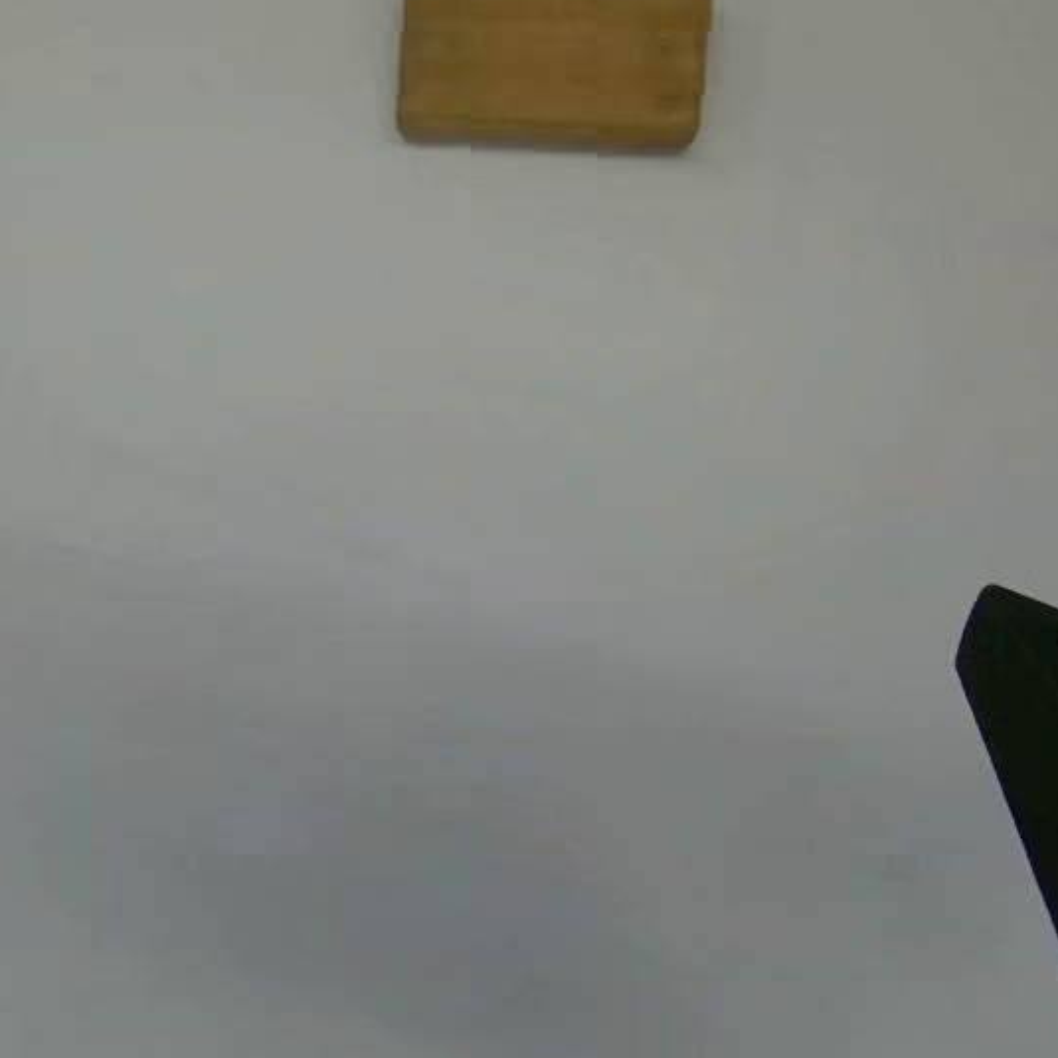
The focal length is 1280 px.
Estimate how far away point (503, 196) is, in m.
0.313
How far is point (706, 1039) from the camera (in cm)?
33.4
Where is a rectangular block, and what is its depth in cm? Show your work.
Pixel: (550, 54)
Endpoints: (402, 51), (704, 63)
Size in the image = √((704 − 402)² + (63 − 51)²) = 302 px
Physical size ≈ 6.9 cm
Distance = focal length × physical size ÷ size in the image = 1280 × 6.9 ÷ 302 = 29.2 cm
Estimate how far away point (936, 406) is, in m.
0.312
